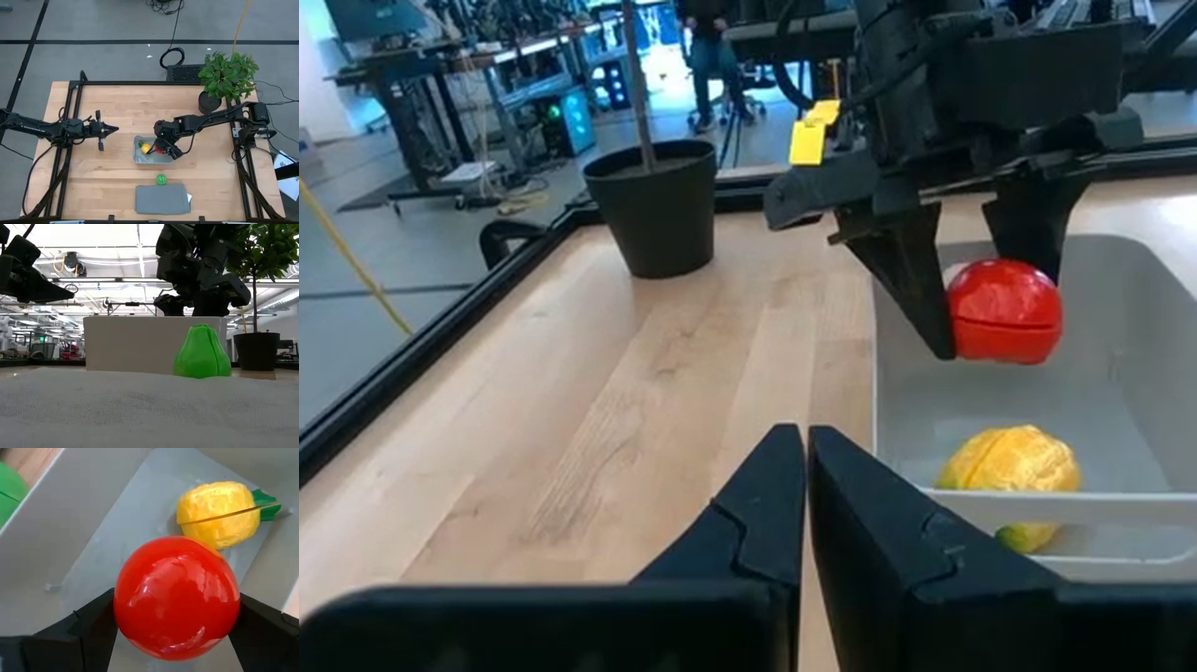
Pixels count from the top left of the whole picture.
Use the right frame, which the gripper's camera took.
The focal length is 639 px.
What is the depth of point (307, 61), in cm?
477.6
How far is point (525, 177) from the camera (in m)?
4.193
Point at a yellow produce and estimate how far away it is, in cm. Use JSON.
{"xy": [1011, 466], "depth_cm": 25.2}
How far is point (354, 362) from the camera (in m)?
2.414
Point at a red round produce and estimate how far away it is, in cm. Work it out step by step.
Pixel: (1005, 311)
Edge pixels: (950, 311), (1062, 311)
Span in the image = 1062 − 950 = 112 px
Real span ≈ 4.8 cm
Distance = focal length × real span ÷ span in the image = 639 × 4.8 ÷ 112 = 27.4 cm
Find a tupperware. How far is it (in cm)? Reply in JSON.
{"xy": [1138, 477], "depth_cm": 28.3}
